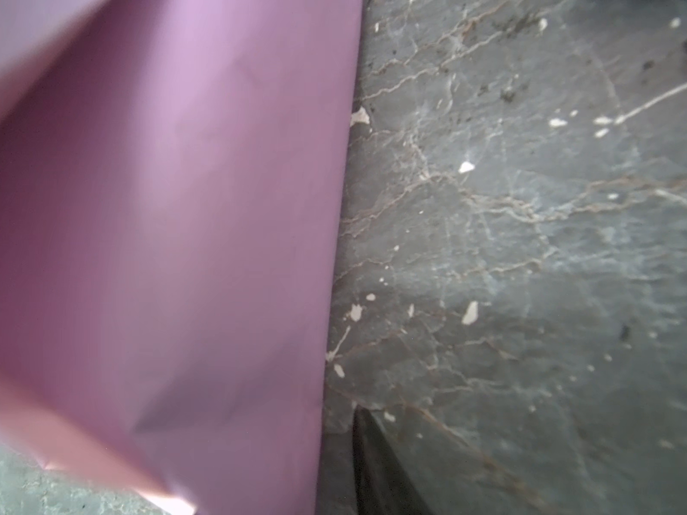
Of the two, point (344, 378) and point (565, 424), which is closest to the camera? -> It's point (565, 424).
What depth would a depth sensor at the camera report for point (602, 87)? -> Around 9.4 centimetres.
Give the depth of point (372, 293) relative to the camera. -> That's 10.5 centimetres.
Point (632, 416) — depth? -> I'd estimate 8.0 centimetres.
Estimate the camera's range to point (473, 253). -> Somewhere near 9.8 centimetres.
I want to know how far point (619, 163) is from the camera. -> That's 9.0 centimetres.
